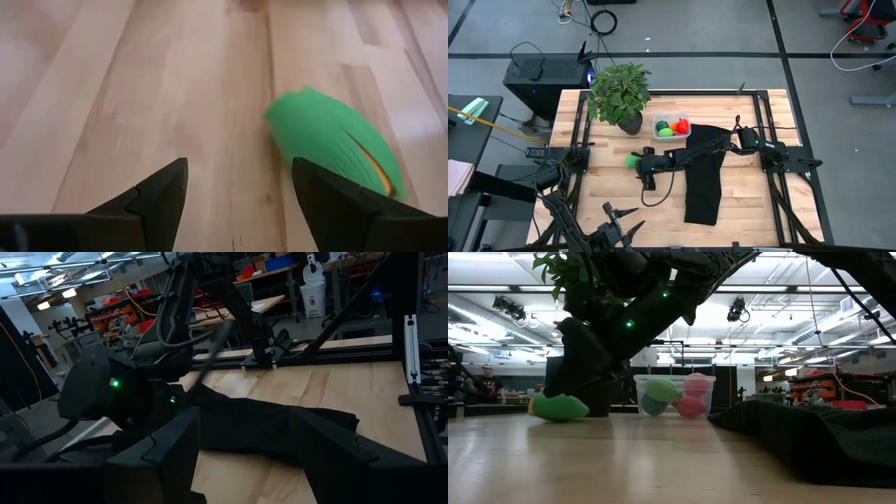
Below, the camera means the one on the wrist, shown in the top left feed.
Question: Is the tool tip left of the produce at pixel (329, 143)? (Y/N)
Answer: Y

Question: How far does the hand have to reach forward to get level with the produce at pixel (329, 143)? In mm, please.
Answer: Around 21 mm to go.

